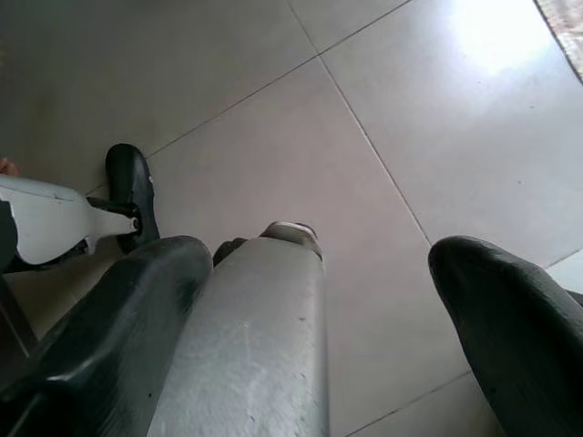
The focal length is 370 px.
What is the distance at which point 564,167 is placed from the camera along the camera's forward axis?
58.6 centimetres

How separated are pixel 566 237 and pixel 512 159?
15.1cm

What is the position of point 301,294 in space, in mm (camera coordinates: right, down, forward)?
(5, 32, 144)

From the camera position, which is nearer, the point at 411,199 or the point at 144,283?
the point at 144,283

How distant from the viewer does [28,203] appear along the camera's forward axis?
30.4 centimetres

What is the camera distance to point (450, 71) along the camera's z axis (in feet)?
1.945

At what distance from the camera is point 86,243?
1.380 ft

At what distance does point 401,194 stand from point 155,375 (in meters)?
0.572

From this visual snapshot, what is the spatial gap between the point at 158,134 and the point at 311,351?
580mm

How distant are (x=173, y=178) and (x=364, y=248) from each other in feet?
1.111

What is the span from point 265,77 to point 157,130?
20.1 centimetres

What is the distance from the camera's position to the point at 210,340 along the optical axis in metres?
0.101

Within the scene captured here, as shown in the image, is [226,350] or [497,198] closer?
[226,350]

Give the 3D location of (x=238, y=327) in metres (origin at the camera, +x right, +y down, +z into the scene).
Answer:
(-0.015, 0.034, 0.110)

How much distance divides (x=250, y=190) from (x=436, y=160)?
1.012 ft

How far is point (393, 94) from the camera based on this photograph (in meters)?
0.598

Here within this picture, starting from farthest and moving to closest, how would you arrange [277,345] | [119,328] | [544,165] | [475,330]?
1. [544,165]
2. [277,345]
3. [475,330]
4. [119,328]

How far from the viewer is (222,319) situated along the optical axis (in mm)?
110

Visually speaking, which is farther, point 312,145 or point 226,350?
point 312,145

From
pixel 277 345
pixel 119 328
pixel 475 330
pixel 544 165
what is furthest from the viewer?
pixel 544 165

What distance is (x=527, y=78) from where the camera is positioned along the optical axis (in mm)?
588

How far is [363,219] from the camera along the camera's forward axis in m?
0.606

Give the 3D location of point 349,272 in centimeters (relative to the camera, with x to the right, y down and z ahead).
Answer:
(9.9, 9.9, 60.9)
